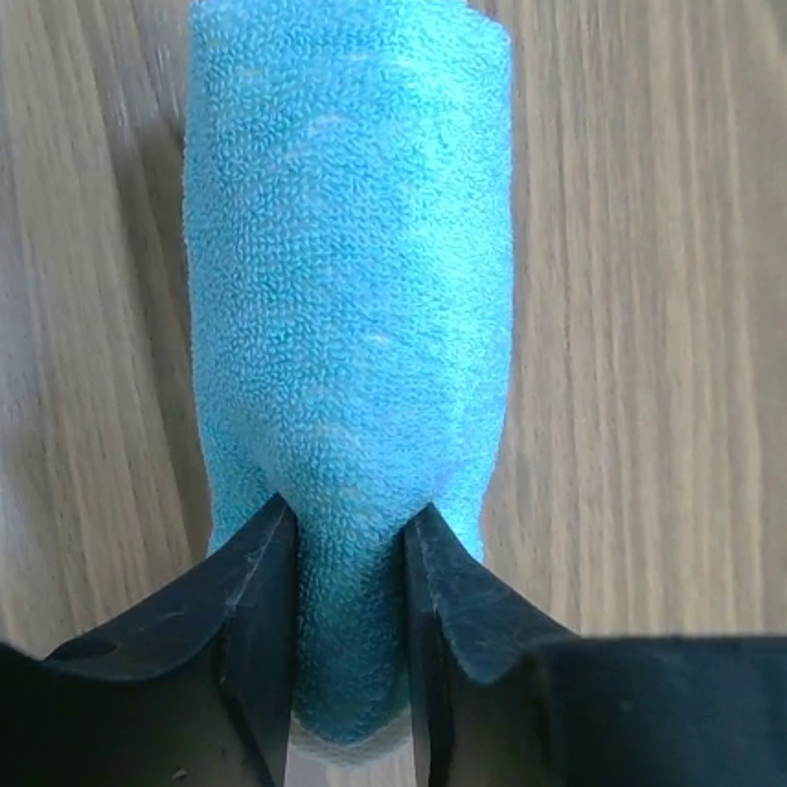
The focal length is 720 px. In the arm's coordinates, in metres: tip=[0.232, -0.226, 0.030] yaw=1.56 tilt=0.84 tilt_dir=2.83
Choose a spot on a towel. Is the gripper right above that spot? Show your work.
Towel: at (348, 159)
Spot straight below the gripper: (352, 509)
Gap right in the picture ≈ -0.011 m
Gap up in the picture ≈ 0.061 m
Picture right, in the arm's axes = (cos(yaw), sin(yaw)) = (cos(1.56), sin(1.56)) = (0.011, 1.000)
Picture up, in the arm's axes = (-sin(yaw), cos(yaw)) = (-1.000, 0.011)
Move = gap right × picture right + gap up × picture up = -0.011 × (0.011, 1.000) + 0.061 × (-1.000, 0.011) = (-0.061, -0.010) m
Goal = tip + move = (0.232, -0.226) + (-0.061, -0.010) = (0.171, -0.236) m
Length of the move = √((-0.061)² + (-0.010)²) = 0.062 m
Lined up (within 0.02 m)? 0.062 ≥ 0.02, so no
